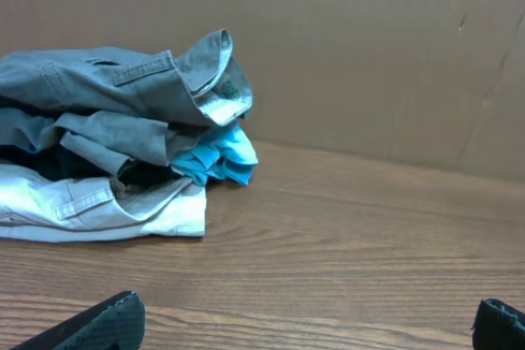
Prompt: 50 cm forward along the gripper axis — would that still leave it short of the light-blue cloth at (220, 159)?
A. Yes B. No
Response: B. No

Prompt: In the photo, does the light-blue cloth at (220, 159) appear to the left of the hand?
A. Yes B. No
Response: A. Yes

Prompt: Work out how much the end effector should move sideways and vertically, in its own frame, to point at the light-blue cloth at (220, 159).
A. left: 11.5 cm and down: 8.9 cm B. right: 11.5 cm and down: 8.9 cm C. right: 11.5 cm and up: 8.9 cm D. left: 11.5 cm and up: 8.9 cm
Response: A. left: 11.5 cm and down: 8.9 cm

